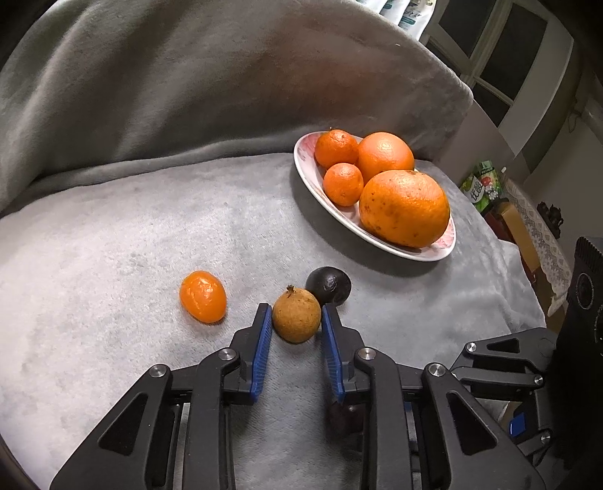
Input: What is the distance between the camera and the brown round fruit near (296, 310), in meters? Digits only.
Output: 0.111
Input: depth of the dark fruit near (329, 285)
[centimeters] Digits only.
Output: 13.0
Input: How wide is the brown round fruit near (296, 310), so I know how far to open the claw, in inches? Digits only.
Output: 1.0
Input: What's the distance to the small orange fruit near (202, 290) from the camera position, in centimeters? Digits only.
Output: 10.5
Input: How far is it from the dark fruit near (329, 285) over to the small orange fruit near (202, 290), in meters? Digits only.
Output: 0.070
